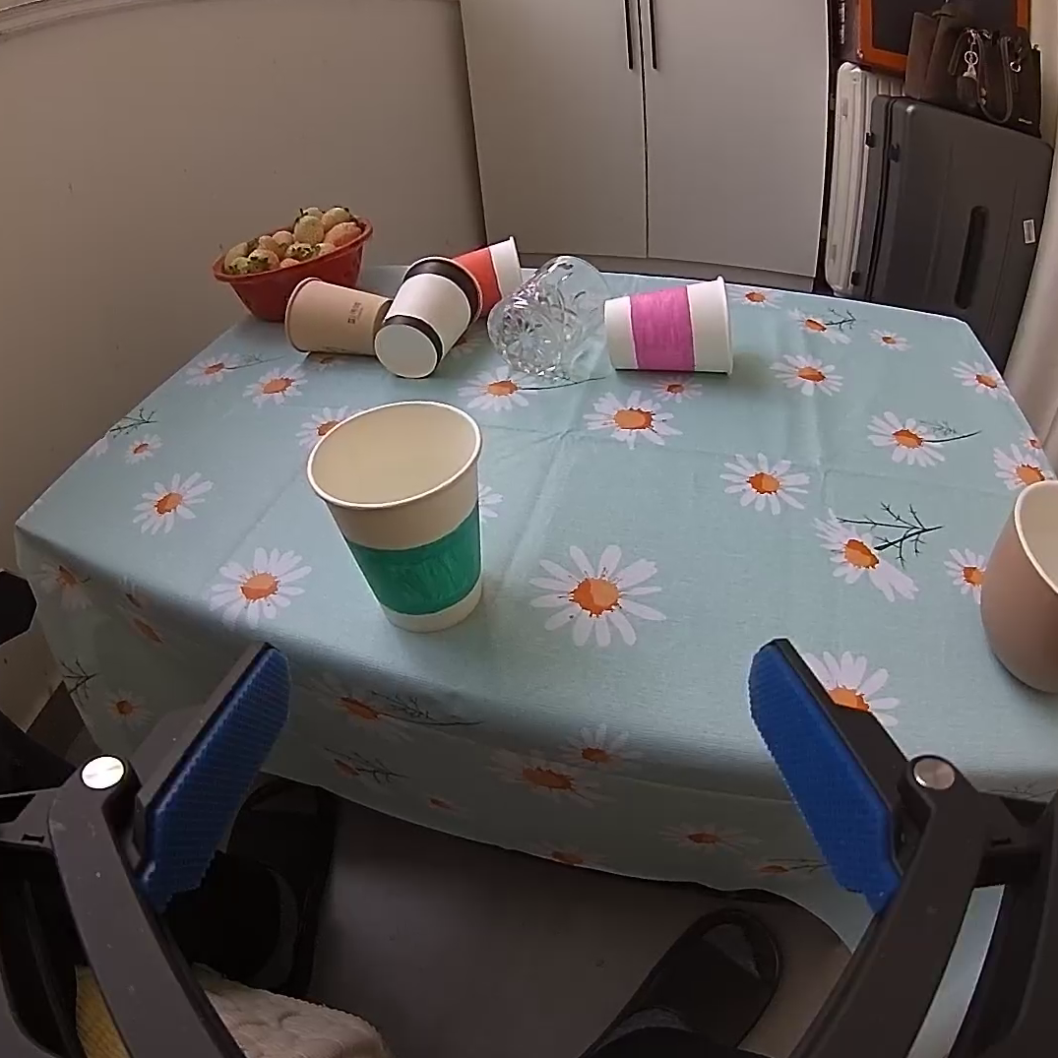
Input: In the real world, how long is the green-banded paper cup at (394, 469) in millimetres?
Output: 104
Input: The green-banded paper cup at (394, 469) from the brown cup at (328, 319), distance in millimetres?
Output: 271
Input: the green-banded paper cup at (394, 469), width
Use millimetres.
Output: 61
